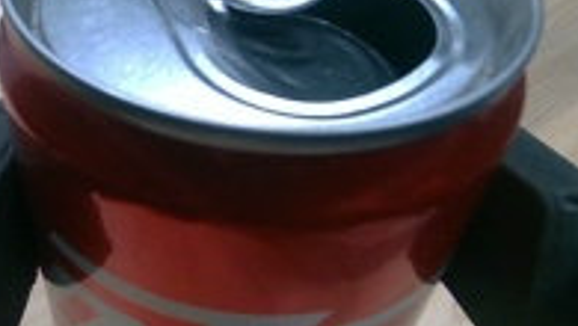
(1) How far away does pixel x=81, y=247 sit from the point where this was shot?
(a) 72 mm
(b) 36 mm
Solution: a
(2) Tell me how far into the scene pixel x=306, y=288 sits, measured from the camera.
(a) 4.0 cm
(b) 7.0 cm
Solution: b
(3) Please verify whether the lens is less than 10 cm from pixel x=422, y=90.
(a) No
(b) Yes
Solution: b
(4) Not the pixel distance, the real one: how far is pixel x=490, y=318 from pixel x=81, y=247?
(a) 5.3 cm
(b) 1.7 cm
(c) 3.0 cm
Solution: a
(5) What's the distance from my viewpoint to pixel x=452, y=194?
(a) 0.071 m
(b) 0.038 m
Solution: a
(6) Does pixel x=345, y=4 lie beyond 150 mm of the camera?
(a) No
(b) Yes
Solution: a
